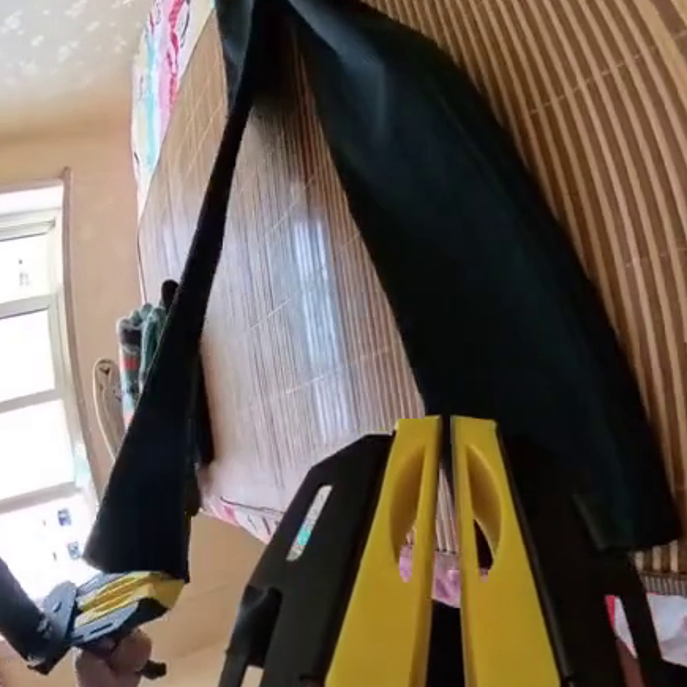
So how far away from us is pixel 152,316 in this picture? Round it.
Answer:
About 71 cm.
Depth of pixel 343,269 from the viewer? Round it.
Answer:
About 31 cm.
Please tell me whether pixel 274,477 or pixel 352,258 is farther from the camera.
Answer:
Pixel 274,477.
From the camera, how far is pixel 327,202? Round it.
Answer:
About 32 cm.
